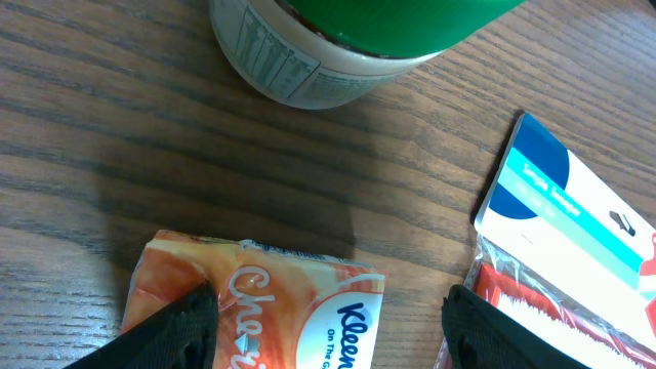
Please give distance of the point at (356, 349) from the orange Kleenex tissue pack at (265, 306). I'd say 3.2 centimeters.
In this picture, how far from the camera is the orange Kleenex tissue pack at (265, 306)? The orange Kleenex tissue pack at (265, 306) sits about 9.6 centimeters away.
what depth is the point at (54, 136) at 10.1 centimeters or so.
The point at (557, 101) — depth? It's roughly 17.9 centimeters from the lens.
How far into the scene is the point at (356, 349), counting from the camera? Roughly 10.4 centimeters from the viewpoint.
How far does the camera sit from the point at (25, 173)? About 9.8 centimeters from the camera.
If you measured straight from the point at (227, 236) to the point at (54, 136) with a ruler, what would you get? About 6.0 centimeters apart.
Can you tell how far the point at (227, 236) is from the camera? Somewhere near 11.8 centimeters.
